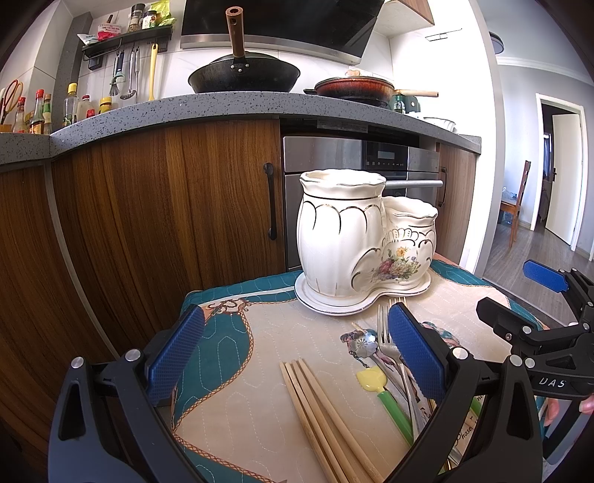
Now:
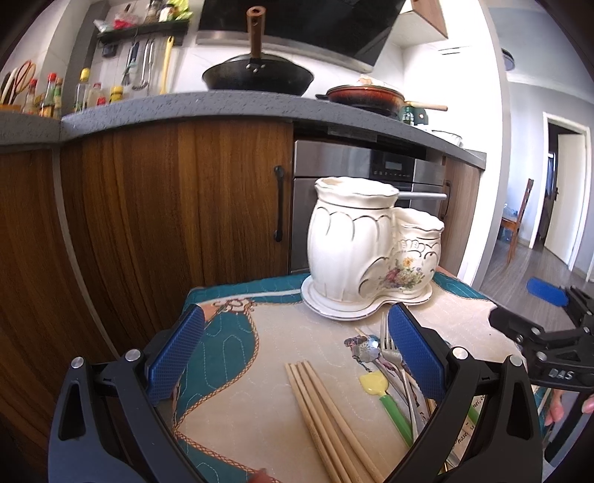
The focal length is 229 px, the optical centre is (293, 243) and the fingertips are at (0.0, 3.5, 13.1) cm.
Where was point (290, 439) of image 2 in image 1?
[287, 440]
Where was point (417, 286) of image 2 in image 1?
[414, 276]
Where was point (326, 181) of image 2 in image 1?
[311, 175]
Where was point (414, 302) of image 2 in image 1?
[412, 292]
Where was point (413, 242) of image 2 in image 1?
[405, 231]
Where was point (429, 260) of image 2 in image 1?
[424, 248]
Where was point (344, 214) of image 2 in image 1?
[330, 206]
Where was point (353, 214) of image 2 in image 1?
[339, 206]
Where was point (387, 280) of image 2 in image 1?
[381, 272]
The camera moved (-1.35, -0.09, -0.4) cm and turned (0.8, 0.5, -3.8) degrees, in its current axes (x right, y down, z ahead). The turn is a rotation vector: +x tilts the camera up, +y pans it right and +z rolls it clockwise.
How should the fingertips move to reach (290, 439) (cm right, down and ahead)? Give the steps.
In image 1: (287, 440)
Lens distortion: too large to triangulate
Depth ≈ 12.2 cm
Right of the camera ≈ -0.3 cm
Down from the camera ≈ 14.4 cm
Offset = (right, down, depth) - fingertips = (-0.3, 14.4, 12.2) - (0.0, 3.5, 13.1) = (-0.3, 10.9, -0.9) cm
Is that point where the fingertips would close? no
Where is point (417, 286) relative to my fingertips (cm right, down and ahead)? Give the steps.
In image 1: (414, 276)
Lens distortion: too large to triangulate
Depth ≈ 24.6 cm
Right of the camera ≈ 15.1 cm
Down from the camera ≈ 5.2 cm
Offset = (right, down, depth) - fingertips = (15.1, 5.2, 24.6) - (0.0, 3.5, 13.1) = (15.1, 1.7, 11.5) cm
Is that point where the fingertips would close? no
